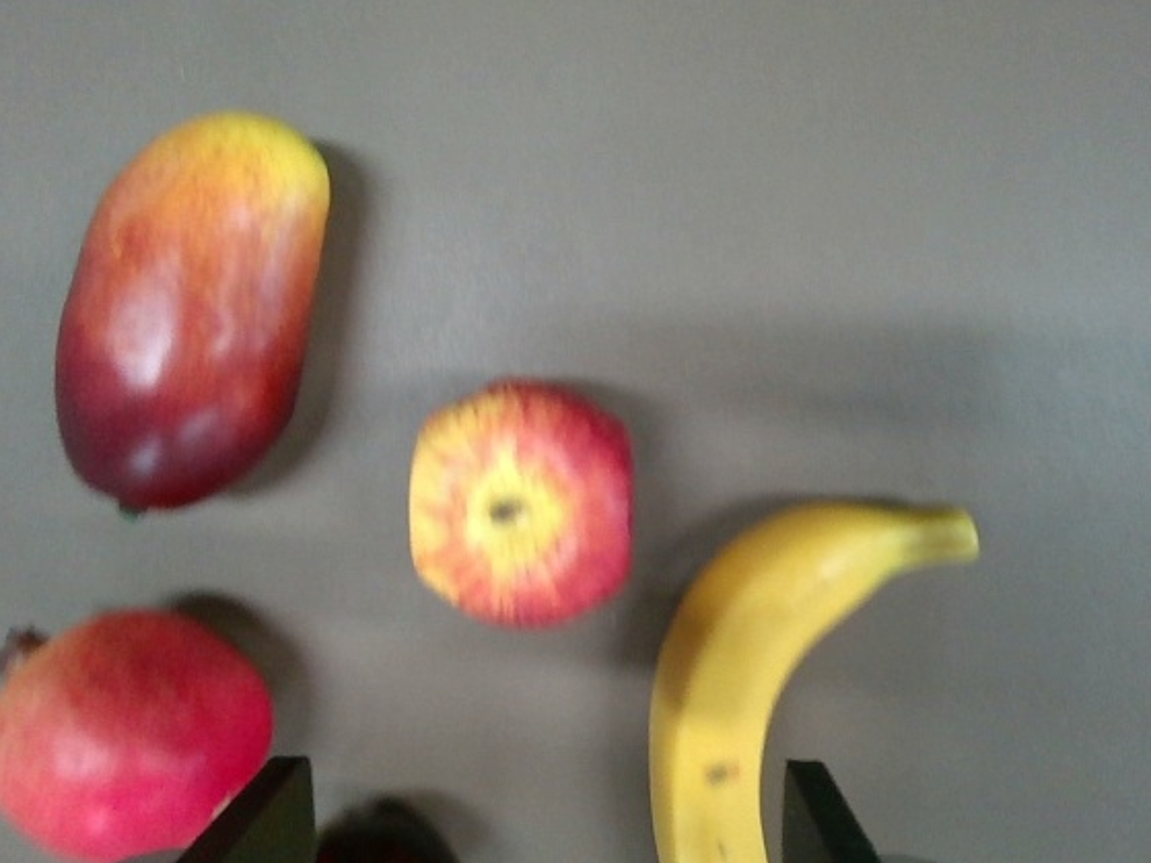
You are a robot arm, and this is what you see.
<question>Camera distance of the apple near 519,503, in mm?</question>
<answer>~208 millimeters.</answer>
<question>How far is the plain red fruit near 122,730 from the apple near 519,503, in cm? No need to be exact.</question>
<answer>~13 centimeters.</answer>
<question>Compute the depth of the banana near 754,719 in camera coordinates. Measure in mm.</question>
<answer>~248 millimeters.</answer>
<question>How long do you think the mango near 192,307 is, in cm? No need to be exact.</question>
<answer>~11 centimeters.</answer>
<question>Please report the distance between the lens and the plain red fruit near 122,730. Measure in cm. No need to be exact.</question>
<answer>~23 centimeters.</answer>
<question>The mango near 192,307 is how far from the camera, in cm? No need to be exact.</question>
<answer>~21 centimeters.</answer>
